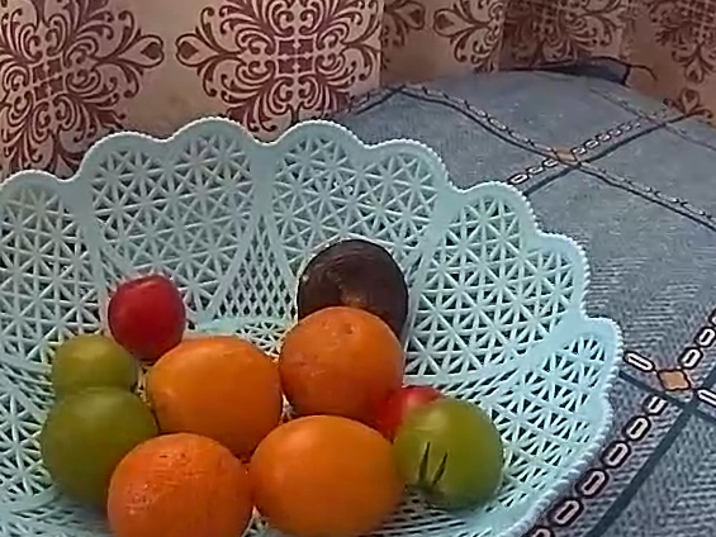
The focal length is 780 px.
true distance the green fruit at <445, 446> to the light blue lattice basket at <227, 212>	152 mm
the green fruit at <445, 446>_width	28 mm
less depth (the green fruit at <445, 446> vs the light blue lattice basket)	the green fruit
